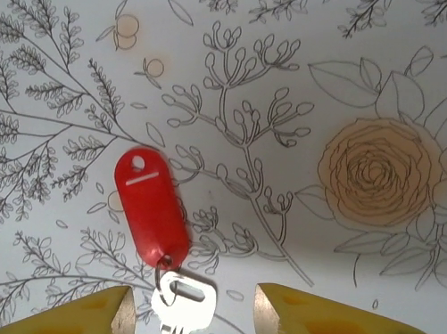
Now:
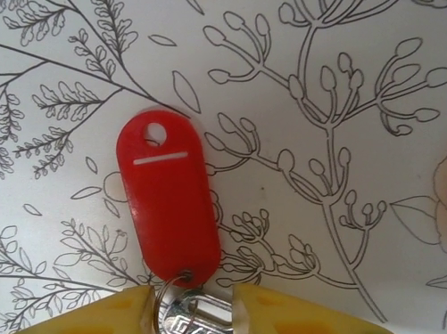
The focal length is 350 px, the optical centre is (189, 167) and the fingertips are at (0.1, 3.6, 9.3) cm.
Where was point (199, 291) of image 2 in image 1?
[177, 274]
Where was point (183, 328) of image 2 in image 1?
[168, 306]
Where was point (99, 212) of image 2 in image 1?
[105, 220]
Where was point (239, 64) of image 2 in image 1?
[185, 114]
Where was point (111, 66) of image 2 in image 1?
[109, 124]
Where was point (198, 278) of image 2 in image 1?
[175, 263]
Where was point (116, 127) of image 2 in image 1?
[114, 161]
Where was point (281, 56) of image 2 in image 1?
[209, 107]
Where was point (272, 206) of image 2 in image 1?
[218, 203]
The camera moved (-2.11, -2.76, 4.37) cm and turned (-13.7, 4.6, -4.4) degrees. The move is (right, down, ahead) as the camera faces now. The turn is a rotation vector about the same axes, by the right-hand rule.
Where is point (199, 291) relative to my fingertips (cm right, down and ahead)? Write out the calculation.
In image 1: (177, 274)
Lens distortion: small
Corrected for the turn = (177, 274) rotated by (13.7, -4.6, 4.4) degrees = (145, 185)
Shift in y = 185 - 291 = -106 px
Pixels from centre = 185 - 167 = 18 px
Depth = (focal length × move down - pixels from centre × move ahead) / shift = (350 × (-2.76) - 18 × 4.37) / (-106) = (-966 - 78.66) / (-106) = -1044.66 / (-106) = 9.9 cm
Right of the camera = (x - centre x) × depth / focal length = (199 - 189) × 9.9 / 350 = 0.3 cm
Down from the camera = (y - centre y) × depth / focal length = (291 - 167) × 9.9 / 350 = 3.5 cm
Offset = (right, down, depth) - fingertips = (0.3, 3.5, 9.9) - (0.1, 3.6, 9.3) = (0.2, -0.1, 0.6) cm
Would closing now pinch that exact spot? yes
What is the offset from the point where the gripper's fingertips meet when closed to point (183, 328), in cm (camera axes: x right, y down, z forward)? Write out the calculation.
In image 1: (168, 306)
Lens distortion: small
Corrected for the turn = (168, 306) rotated by (13.7, -4.6, 4.4) degrees = (135, 214)
Shift in y = 214 - 328 = -114 px
Pixels from centre = 214 - 167 = 47 px
Depth = (focal length × move down - pixels from centre × move ahead) / shift = (350 × (-2.76) - 47 × 4.37) / (-114) = (-966 - 205.39) / (-114) = -1171.39 / (-114) = 10.3 cm
Right of the camera = (x - centre x) × depth / focal length = (183 - 189) × 10.3 / 350 = -0.2 cm
Down from the camera = (y - centre y) × depth / focal length = (328 - 167) × 10.3 / 350 = 4.7 cm
Offset = (right, down, depth) - fingertips = (-0.2, 4.7, 10.3) - (0.1, 3.6, 9.3) = (-0.3, 1.1, 1.0) cm
Would closing now pinch that exact spot? maybe
